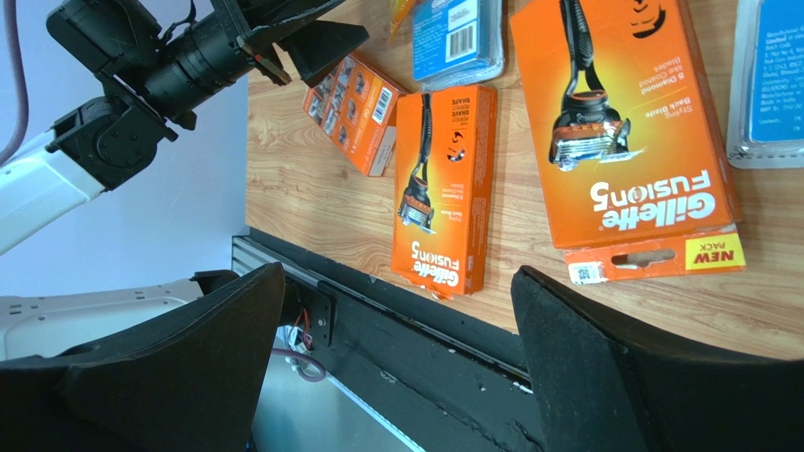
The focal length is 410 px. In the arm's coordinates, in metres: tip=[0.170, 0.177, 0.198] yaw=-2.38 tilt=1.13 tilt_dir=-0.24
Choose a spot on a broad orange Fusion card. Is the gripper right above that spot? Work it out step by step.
Broad orange Fusion card: pixel (623, 132)
Spot straight below the gripper: (595, 246)
Offset right in the image ~ 0.017 m
Offset up in the image ~ 0.070 m
Image right, in the arm's axes = (cos(yaw), sin(yaw)) = (cos(-2.38), sin(-2.38)) = (-0.724, -0.690)
Image up, in the arm's axes = (-sin(yaw), cos(yaw)) = (0.690, -0.724)
Move = offset right * image right + offset up * image up = 0.017 * (-0.724, -0.690) + 0.070 * (0.690, -0.724) = (0.036, -0.062) m
Target = tip + move = (0.170, 0.177) + (0.036, -0.062) = (0.206, 0.115) m
Length of the move = sqrt(0.036**2 + (-0.062)**2) = 0.072 m
Lined up (within 0.02 m)? 0.072 >= 0.02, so no
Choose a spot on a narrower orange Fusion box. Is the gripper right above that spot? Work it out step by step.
Narrower orange Fusion box: pixel (443, 188)
Spot straight below the gripper: (595, 246)
Offset right in the image ~ -0.128 m
Offset up in the image ~ 0.045 m
Image right, in the arm's axes = (cos(yaw), sin(yaw)) = (cos(-2.38), sin(-2.38)) = (-0.724, -0.690)
Image up, in the arm's axes = (-sin(yaw), cos(yaw)) = (0.690, -0.724)
Move = offset right * image right + offset up * image up = -0.128 * (-0.724, -0.690) + 0.045 * (0.690, -0.724) = (0.124, 0.056) m
Target = tip + move = (0.170, 0.177) + (0.124, 0.056) = (0.294, 0.233) m
Length of the move = sqrt(0.124**2 + 0.056**2) = 0.136 m
Lined up (within 0.02 m)? 0.136 >= 0.02, so no
